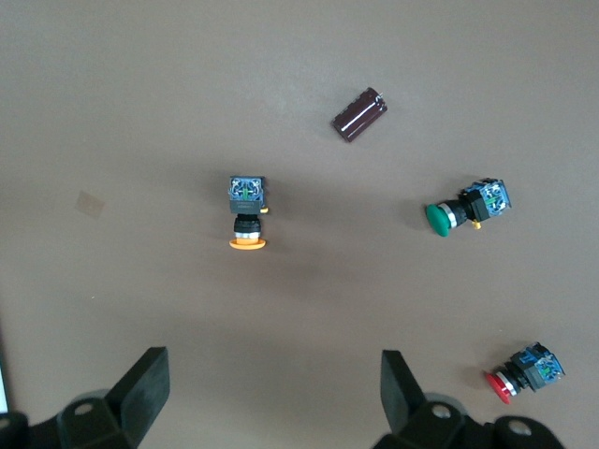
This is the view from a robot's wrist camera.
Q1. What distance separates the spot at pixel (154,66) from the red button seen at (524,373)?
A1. 542 mm

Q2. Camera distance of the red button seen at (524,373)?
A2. 423 mm

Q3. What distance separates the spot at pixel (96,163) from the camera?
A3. 404 mm

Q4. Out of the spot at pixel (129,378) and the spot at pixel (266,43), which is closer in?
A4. the spot at pixel (129,378)

